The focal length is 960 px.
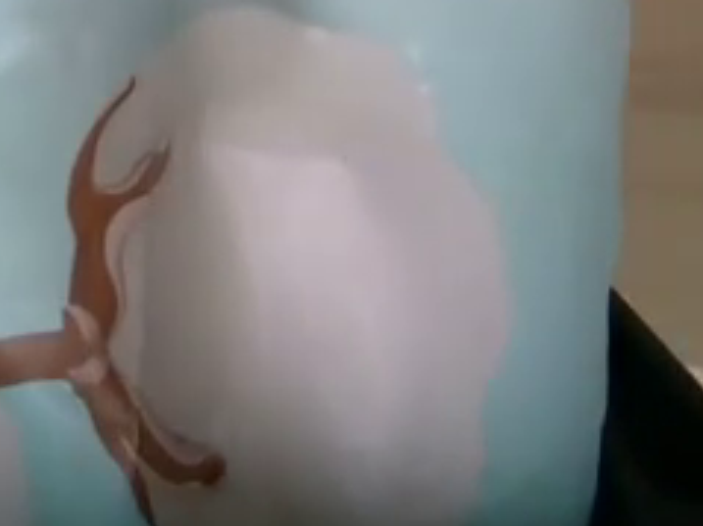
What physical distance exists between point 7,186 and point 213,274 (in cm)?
1.8

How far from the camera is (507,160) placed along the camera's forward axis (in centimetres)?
7.8

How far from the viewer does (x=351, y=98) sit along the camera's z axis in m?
0.076

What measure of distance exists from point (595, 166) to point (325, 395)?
2.8 cm

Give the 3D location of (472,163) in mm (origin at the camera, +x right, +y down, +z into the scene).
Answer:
(9, -8, 77)

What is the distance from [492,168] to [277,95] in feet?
0.057

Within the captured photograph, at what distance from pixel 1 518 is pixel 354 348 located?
32 millimetres

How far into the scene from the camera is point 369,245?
0.252 ft

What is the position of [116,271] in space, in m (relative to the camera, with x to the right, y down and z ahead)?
(-0.019, 0.001, 0.074)

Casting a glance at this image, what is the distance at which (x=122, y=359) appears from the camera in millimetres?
75

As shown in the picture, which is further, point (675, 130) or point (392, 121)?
point (675, 130)

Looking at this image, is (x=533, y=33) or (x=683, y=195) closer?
(x=533, y=33)

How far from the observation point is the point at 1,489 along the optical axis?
0.074 m

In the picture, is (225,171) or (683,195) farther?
(683,195)

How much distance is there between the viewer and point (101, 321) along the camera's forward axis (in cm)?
7.4

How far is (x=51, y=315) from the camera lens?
0.074 meters

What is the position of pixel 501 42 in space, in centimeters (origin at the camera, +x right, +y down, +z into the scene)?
(1.1, -1.7, 7.6)

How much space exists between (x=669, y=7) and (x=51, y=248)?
36.1 cm

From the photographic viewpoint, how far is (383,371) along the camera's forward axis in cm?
7.8

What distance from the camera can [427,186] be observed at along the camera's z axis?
77mm

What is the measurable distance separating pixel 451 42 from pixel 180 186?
2.3 cm
